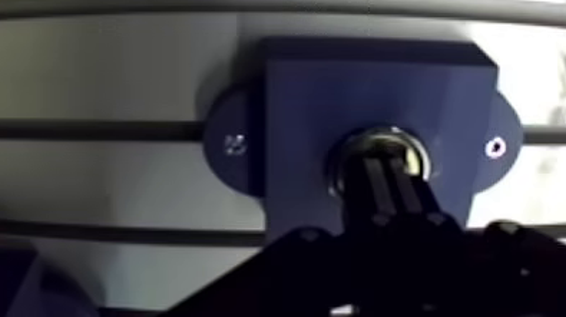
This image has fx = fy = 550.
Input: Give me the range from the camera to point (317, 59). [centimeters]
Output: 16.5 centimeters
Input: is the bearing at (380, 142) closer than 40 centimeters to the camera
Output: Yes
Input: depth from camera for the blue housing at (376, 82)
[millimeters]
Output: 166 millimeters
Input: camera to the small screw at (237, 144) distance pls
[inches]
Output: 7.6 inches
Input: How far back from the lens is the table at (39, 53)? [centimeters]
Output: 18.5 centimeters
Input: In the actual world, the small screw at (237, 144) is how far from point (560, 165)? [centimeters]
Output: 13.5 centimeters
